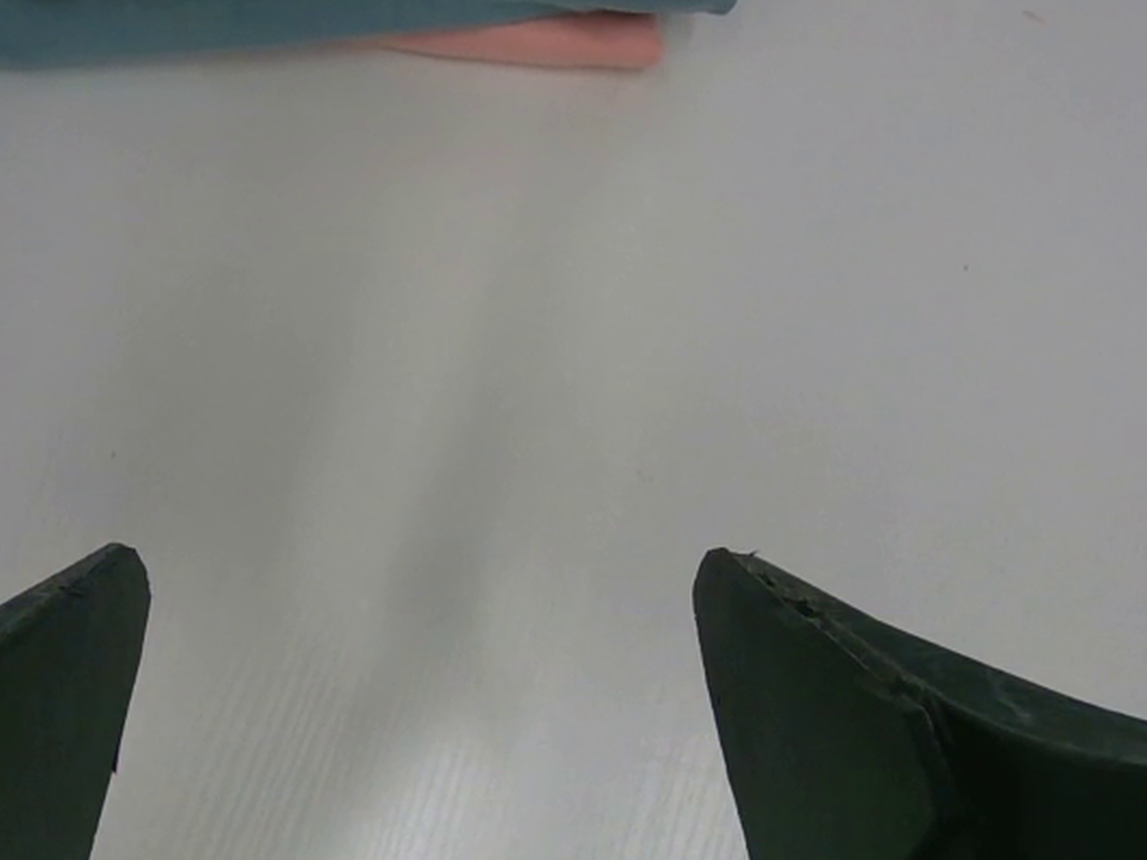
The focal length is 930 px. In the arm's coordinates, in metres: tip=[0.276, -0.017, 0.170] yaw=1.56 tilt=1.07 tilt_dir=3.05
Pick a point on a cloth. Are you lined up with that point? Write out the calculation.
Cloth: at (145, 11)
Going straight down, the gripper lands at: (371, 610)
Gap right in the picture ~ -0.079 m
Gap up in the picture ~ 0.192 m
Picture right, in the arm's axes = (cos(yaw), sin(yaw)) = (cos(1.56), sin(1.56)) = (0.011, 1.000)
Picture up, in the arm's axes = (-sin(yaw), cos(yaw)) = (-1.000, 0.011)
Move = gap right * picture right + gap up * picture up = -0.079 * (0.011, 1.000) + 0.192 * (-1.000, 0.011) = (-0.193, -0.077) m
Goal = tip + move = (0.276, -0.017) + (-0.193, -0.077) = (0.083, -0.094) m
Distance to move = sqrt((-0.193)**2 + (-0.077)**2) = 0.208 m
Lined up (within 0.02 m)? 0.208 >= 0.02, so no
